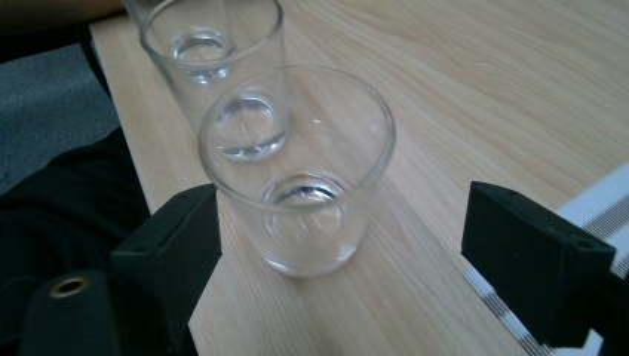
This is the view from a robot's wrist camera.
From the surface at (x=427, y=252) to the surface at (x=487, y=171) it is 73 mm.
The direct distance between the surface at (x=628, y=263) and the surface at (x=58, y=257) works out to 353 mm.
Measured point to point, the surface at (x=333, y=208) and the surface at (x=512, y=97) are 204 mm apart.
